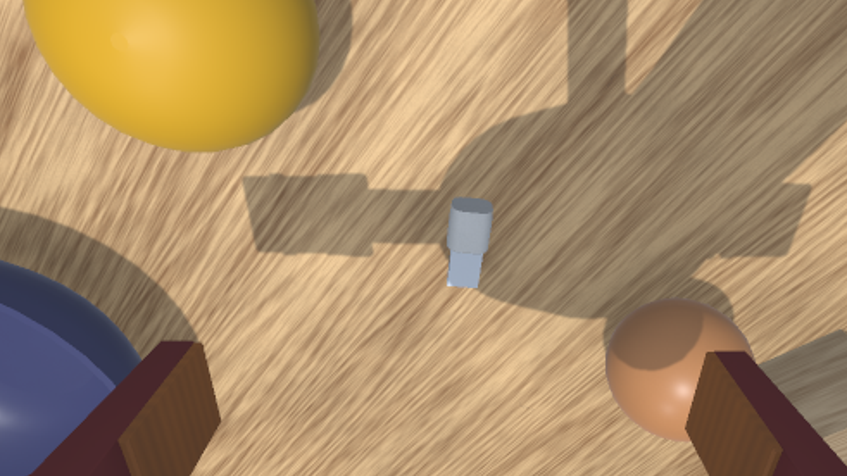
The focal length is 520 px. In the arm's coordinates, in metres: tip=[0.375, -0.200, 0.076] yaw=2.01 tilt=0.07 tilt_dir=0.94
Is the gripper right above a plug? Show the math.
Plug: pixel (468, 240)
Spot straight below the gripper: (451, 216)
Error right in the image: about 0.006 m
Error up in the image: about -0.008 m
Image right, in the arm's axes = (cos(yaw), sin(yaw)) = (cos(2.01), sin(2.01)) = (-0.425, 0.905)
Image up, in the arm's axes = (-sin(yaw), cos(yaw)) = (-0.905, -0.425)
Move = error right * image right + error up * image up = 0.006 * (-0.425, 0.905) + (-0.008) * (-0.905, -0.425) = (0.005, 0.009) m
Target = tip + move = (0.375, -0.200) + (0.005, 0.009) = (0.380, -0.191) m
Length of the move = sqrt(0.005^2 + 0.009^2) = 0.010 m
Lined up (within 0.02 m)? 0.010 < 0.02, so yes
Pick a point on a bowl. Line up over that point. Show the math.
Bowl: pixel (2, 373)
Spot straight below the gripper: (451, 216)
Error right in the image: about -0.198 m
Error up in the image: about -0.083 m
Image right, in the arm's axes = (cos(yaw), sin(yaw)) = (cos(2.01), sin(2.01)) = (-0.425, 0.905)
Image up, in the arm's axes = (-sin(yaw), cos(yaw)) = (-0.905, -0.425)
Move = error right * image right + error up * image up = -0.198 * (-0.425, 0.905) + (-0.083) * (-0.905, -0.425) = (0.159, -0.144) m
Target = tip + move = (0.375, -0.200) + (0.159, -0.144) = (0.534, -0.344) m
Length of the move = sqrt(0.159^2 + (-0.144)^2) = 0.215 m
Lined up before moving (within 0.02 m)? 0.215 >= 0.02, so no
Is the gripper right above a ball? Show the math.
Ball: pixel (666, 361)
Spot straight below the gripper: (451, 216)
Error right in the image: about 0.078 m
Error up in the image: about -0.041 m
Image right, in the arm's axes = (cos(yaw), sin(yaw)) = (cos(2.01), sin(2.01)) = (-0.425, 0.905)
Image up, in the arm's axes = (-sin(yaw), cos(yaw)) = (-0.905, -0.425)
Move = error right * image right + error up * image up = 0.078 * (-0.425, 0.905) + (-0.041) * (-0.905, -0.425) = (0.004, 0.088) m
Target = tip + move = (0.375, -0.200) + (0.004, 0.088) = (0.379, -0.112) m
Length of the move = sqrt(0.004^2 + 0.088^2) = 0.088 m
Lined up (within 0.02 m)? 0.088 >= 0.02, so no
